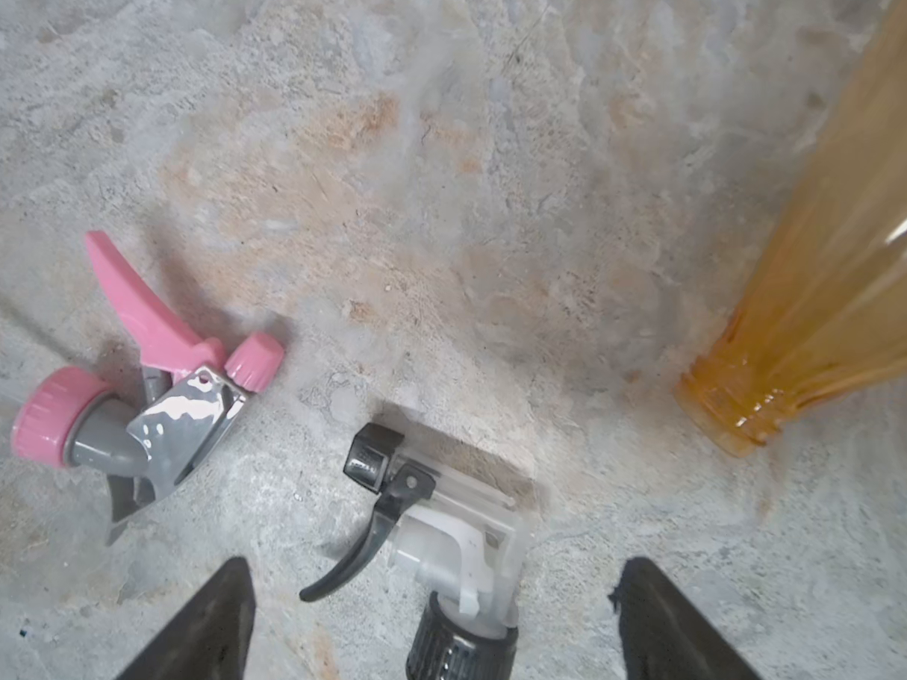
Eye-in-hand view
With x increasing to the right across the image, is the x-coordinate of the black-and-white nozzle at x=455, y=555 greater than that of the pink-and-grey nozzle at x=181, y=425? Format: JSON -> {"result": "yes"}
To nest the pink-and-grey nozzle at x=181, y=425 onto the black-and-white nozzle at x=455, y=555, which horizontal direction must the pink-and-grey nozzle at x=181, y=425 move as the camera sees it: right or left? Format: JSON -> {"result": "right"}
